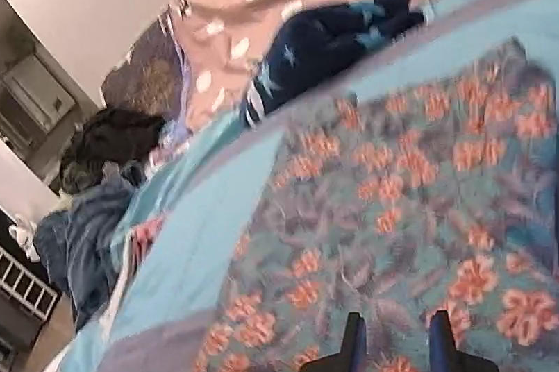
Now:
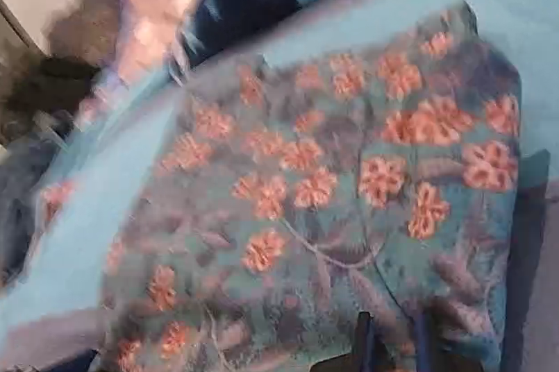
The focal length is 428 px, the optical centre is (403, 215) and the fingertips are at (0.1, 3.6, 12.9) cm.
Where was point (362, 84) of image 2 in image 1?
[447, 105]
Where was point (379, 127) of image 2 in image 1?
[465, 132]
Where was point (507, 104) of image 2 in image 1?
[553, 105]
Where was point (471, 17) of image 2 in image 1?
[519, 47]
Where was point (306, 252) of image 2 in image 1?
[427, 220]
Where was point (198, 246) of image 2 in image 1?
[338, 232]
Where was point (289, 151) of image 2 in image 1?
[399, 158]
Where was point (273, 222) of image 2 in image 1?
[397, 203]
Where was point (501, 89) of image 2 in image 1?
[550, 96]
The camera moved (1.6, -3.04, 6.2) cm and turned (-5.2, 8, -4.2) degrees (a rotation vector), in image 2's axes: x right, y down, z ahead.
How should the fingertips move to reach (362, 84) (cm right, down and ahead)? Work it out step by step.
In image 1: (447, 105)
Lens distortion: too large to triangulate
Depth by eye ≈ 20.5 cm
Right of the camera ≈ -2.0 cm
Down from the camera ≈ -6.5 cm
Offset = (right, down, depth) − fingertips = (-2.0, -6.5, 20.5) − (0.1, 3.6, 12.9) = (-2.1, -10.1, 7.6) cm
Between the fingers? no
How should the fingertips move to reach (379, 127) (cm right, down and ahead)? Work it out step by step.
In image 1: (465, 132)
Lens distortion: too large to triangulate
Depth by eye ≈ 17.6 cm
Right of the camera = (x − centre x) × depth / focal length = (379 − 403) × 17.6 / 428 = -1.0 cm
Down from the camera = (y − centre y) × depth / focal length = (127 − 215) × 17.6 / 428 = -3.6 cm
Offset = (right, down, depth) − fingertips = (-1.0, -3.6, 17.6) − (0.1, 3.6, 12.9) = (-1.1, -7.2, 4.7) cm
Between the fingers? no
